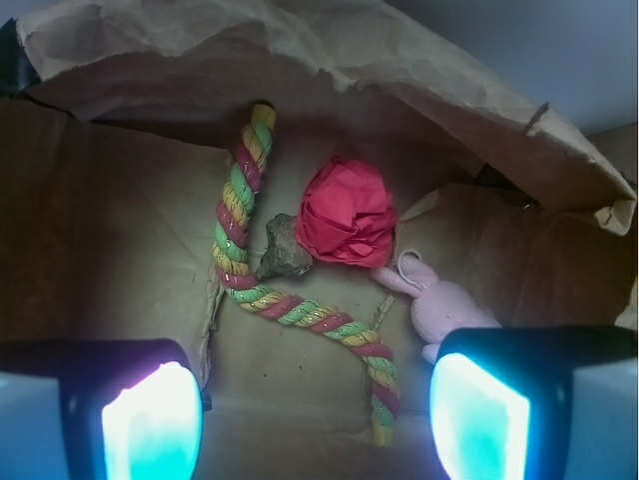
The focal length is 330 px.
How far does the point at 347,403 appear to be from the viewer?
0.208 meters

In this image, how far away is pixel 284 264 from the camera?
0.172m

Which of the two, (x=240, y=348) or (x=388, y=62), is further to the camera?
(x=240, y=348)

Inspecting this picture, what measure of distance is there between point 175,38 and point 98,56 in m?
0.023

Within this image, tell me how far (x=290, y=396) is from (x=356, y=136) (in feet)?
0.536

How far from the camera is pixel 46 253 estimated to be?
0.177 meters

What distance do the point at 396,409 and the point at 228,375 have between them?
10.2 centimetres

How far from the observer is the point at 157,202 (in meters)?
0.190

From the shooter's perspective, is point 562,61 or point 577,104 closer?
point 562,61

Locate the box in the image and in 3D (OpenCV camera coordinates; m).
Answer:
[110, 241], at (-0.114, -0.002, 0.190)

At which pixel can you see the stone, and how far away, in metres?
(285, 251), 0.171 metres

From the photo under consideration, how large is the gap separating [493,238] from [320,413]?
0.151 metres

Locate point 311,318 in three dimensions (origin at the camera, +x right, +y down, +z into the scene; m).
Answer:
(0.004, 0.042, 0.189)

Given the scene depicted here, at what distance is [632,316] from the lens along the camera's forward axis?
86 mm

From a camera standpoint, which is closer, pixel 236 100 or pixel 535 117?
pixel 535 117

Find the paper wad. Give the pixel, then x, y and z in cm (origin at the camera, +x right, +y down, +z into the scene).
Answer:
(347, 212), at (2.0, -1.4, 14.8)

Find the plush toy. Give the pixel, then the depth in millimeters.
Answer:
(439,306), 177 millimeters

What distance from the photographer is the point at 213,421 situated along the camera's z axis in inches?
7.63

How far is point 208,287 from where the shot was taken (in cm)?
19.0

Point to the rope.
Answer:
(234, 268)

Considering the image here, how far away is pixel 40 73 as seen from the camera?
3.10 inches

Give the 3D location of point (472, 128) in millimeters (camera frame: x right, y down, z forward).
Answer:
(63, -43, 119)
